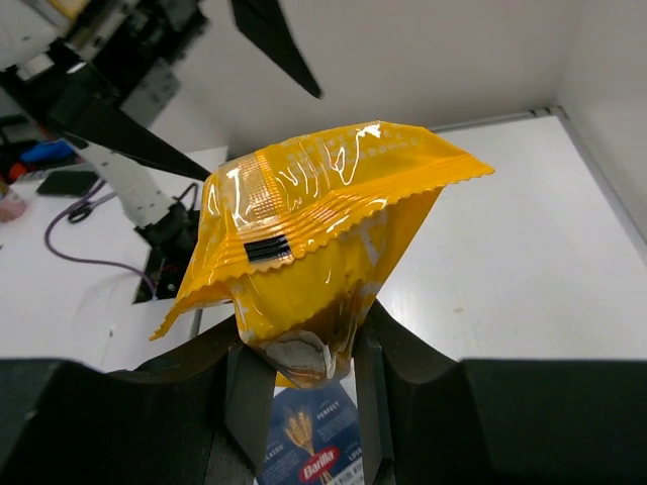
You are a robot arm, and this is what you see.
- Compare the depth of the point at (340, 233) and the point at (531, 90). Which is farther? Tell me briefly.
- Probably the point at (531, 90).
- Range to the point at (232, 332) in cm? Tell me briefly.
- About 9.6 centimetres from the camera.
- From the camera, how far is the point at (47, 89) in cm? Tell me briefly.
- The depth is 18.3 centimetres.
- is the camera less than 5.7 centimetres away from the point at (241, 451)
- no
